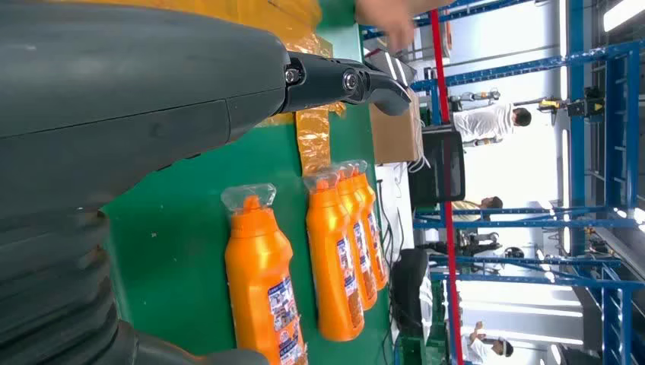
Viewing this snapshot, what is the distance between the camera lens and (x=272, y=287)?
0.417m

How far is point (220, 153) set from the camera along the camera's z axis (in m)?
0.431

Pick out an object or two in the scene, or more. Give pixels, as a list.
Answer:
- orange bottle (262, 290)

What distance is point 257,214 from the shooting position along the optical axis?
16.42 inches
